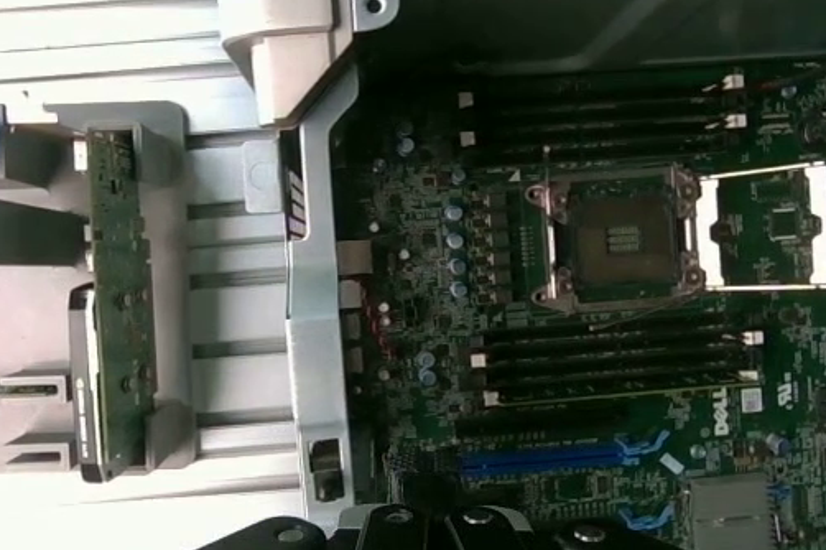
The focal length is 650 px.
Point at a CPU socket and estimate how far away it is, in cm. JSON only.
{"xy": [622, 226], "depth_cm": 35.2}
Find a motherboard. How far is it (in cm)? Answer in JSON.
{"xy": [607, 275], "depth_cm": 35.2}
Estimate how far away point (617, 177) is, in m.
0.352
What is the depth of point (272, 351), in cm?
37.0
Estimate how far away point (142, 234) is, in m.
0.337
